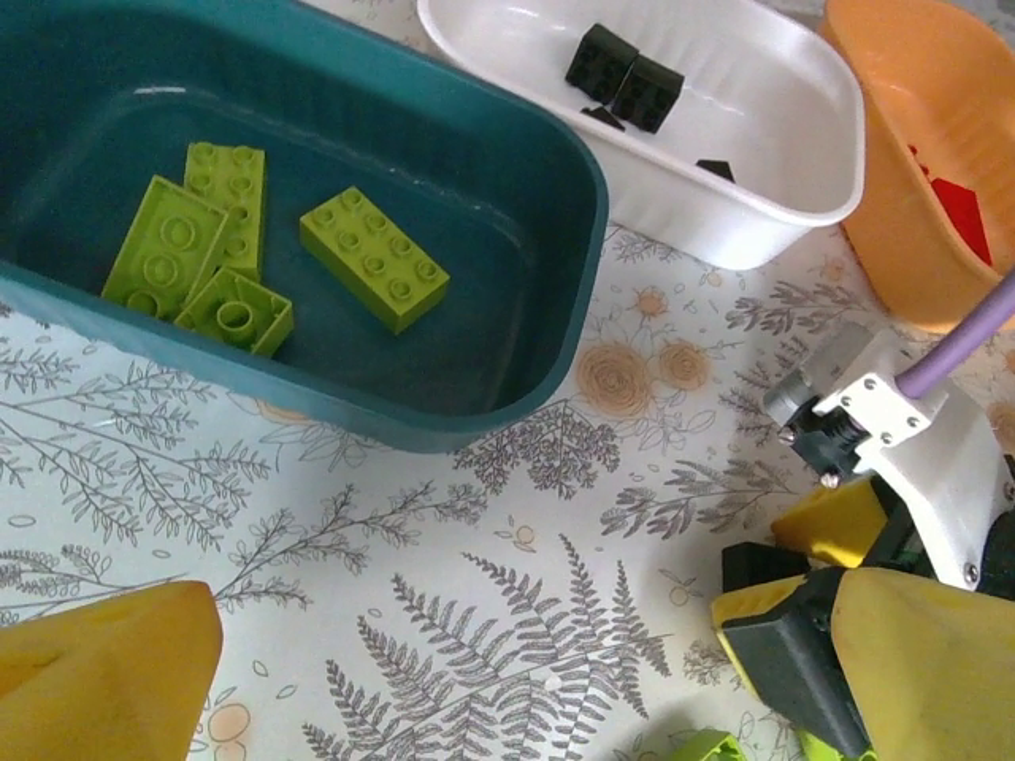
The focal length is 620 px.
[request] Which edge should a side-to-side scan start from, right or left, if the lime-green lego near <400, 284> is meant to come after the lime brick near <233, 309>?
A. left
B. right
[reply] A. left
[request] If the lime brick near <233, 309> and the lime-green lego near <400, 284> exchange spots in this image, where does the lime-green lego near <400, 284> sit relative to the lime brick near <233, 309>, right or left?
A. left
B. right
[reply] A. left
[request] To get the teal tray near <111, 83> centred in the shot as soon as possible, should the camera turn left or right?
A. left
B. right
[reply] A. left
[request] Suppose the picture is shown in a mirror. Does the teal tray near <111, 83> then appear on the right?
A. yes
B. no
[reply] A. yes
